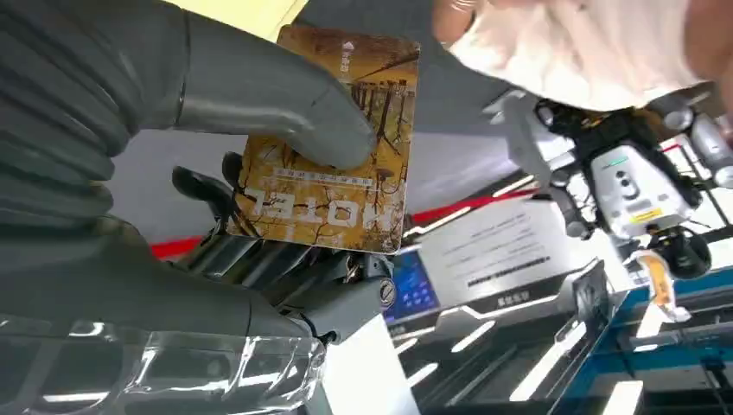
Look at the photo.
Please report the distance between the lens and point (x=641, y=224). 143.8 centimetres or so.
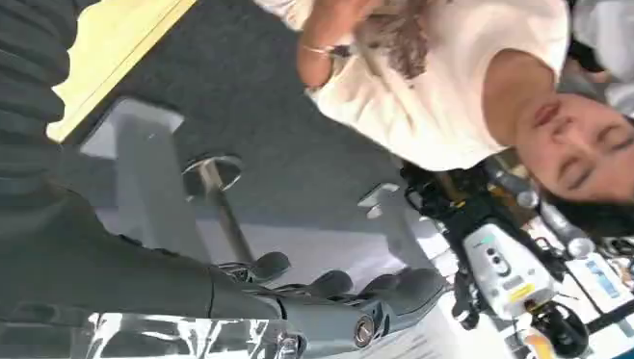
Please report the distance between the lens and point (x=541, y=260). 152.5 centimetres or so.
